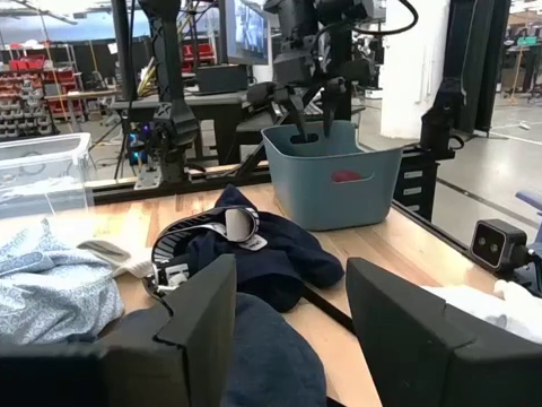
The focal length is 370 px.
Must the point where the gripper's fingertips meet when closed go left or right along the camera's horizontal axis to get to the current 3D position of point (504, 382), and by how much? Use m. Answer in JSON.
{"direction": "right", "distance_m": 0.024}

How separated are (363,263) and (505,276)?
43.8 centimetres

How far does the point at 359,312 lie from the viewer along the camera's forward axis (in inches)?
3.74

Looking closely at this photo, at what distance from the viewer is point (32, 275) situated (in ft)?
1.10

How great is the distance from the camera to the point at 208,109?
1243 millimetres

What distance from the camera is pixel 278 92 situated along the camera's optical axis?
0.56 meters

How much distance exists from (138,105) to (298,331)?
1.15 metres

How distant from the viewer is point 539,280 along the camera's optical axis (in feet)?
1.42

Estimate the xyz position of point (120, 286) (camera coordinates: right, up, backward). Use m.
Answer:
(-0.202, -0.111, -0.479)

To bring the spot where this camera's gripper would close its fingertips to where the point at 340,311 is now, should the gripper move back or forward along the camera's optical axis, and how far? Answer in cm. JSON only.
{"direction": "forward", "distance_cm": 30.7}

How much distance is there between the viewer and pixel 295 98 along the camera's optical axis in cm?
56.3

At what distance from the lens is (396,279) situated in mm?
88

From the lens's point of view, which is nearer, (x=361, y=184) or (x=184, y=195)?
(x=361, y=184)

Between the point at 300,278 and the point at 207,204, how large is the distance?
0.36 m

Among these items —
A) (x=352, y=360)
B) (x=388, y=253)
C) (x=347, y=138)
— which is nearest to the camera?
(x=352, y=360)

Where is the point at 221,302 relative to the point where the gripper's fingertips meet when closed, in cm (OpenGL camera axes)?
(-1.8, -0.3, 2.5)

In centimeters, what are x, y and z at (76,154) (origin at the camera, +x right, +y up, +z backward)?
(-30.1, 7.6, -55.1)

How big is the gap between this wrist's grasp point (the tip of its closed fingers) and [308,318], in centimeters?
32.6

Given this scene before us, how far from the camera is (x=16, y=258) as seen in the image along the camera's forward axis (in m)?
0.36

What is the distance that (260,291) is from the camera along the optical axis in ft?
1.36

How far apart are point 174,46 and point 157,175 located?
296 mm

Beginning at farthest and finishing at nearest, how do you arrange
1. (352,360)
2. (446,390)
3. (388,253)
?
1. (388,253)
2. (352,360)
3. (446,390)

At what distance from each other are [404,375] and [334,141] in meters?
0.68

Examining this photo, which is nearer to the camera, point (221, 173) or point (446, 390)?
point (446, 390)

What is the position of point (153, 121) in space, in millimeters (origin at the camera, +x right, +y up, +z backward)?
(-237, 164, -725)

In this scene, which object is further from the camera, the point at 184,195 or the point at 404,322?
the point at 184,195
